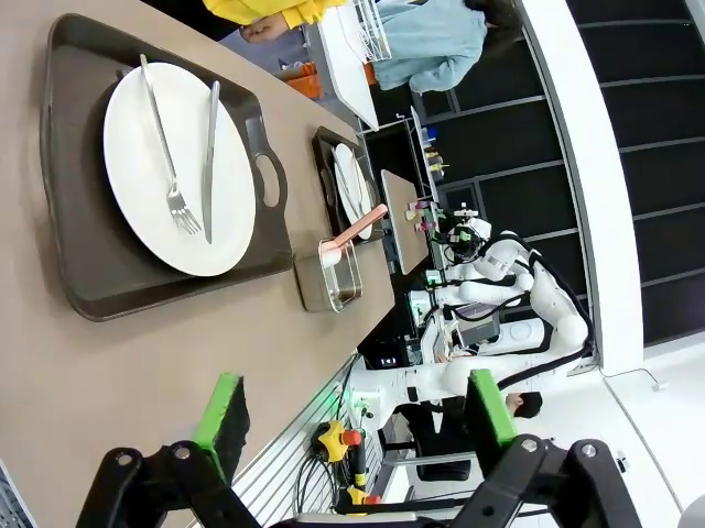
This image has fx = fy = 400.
Operator: What's the straight distance from point x=175, y=191 over to point x=347, y=64? Give it in meters.
Robot: 1.25 m
Operator: How far from the camera would you say point x=443, y=484 is? Give it in meters.
Robot: 2.95 m
Operator: Would you say point x=283, y=253 is behind point x=347, y=64, depth-wise, from the camera's view?
Robot: no
Operator: Which sits further from the lens, point x=175, y=191 or point x=466, y=150?
Robot: point x=466, y=150
Operator: Tell me the distance from the camera to point x=496, y=494. Give it in meters.
Robot: 0.08 m
Operator: What's the depth to point x=419, y=358? Give it in meters.
Robot: 2.24 m
Operator: How much is the distance from point x=466, y=150 to point x=419, y=358? Give it in meters.
Robot: 3.41 m
